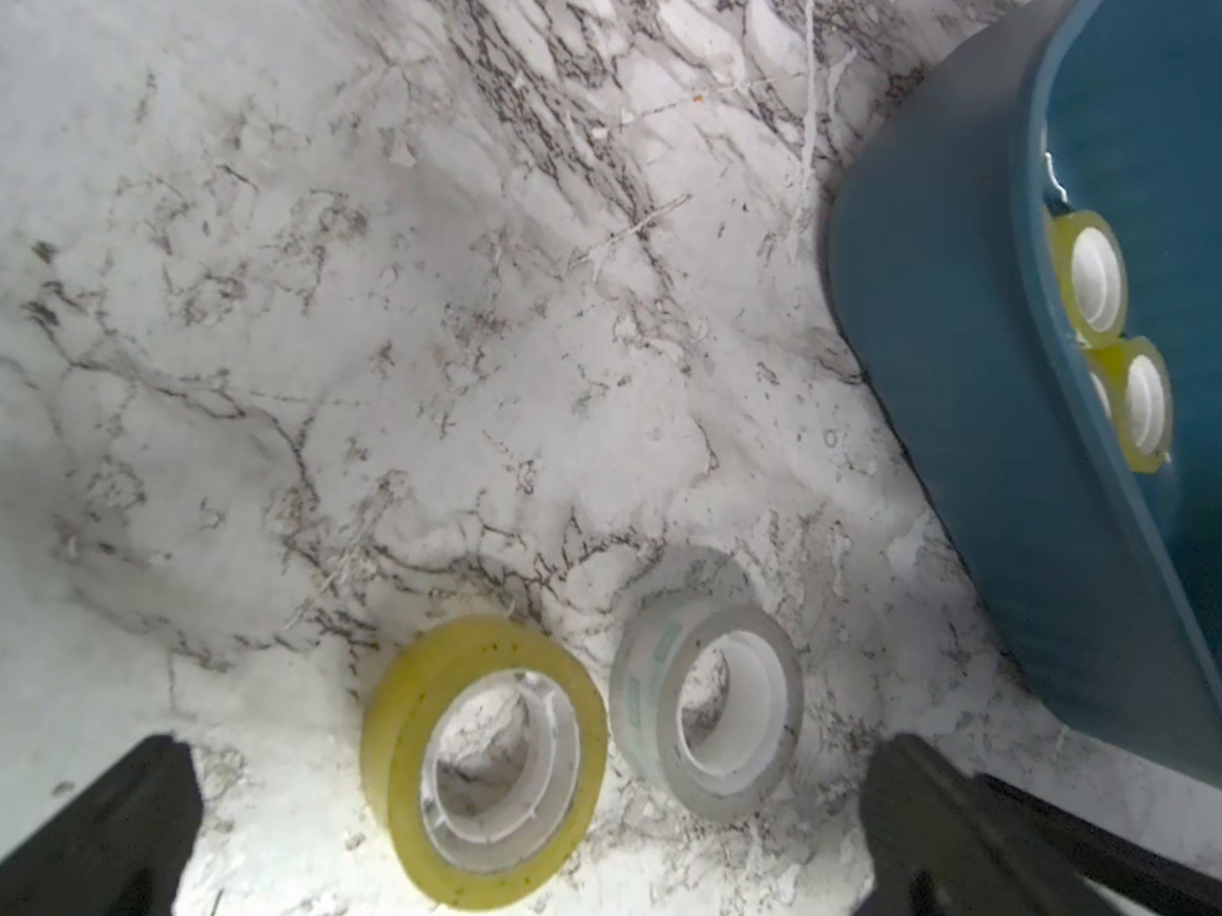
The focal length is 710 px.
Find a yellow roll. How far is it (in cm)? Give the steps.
Position in the image: (478, 858)
Edges: (422, 636), (552, 875)
Apparent size = sqrt((552 - 422)^2 + (875 - 636)^2) = 272 px
Real size: about 5.1 cm
Distance from the camera = focal length * real size / apparent size = 710 * 5.1 / 272 = 13.3 cm
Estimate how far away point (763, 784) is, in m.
0.166
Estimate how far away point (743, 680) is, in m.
0.178
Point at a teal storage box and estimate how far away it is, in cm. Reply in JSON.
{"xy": [1179, 596], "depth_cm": 17.1}
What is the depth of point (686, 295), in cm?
18.6
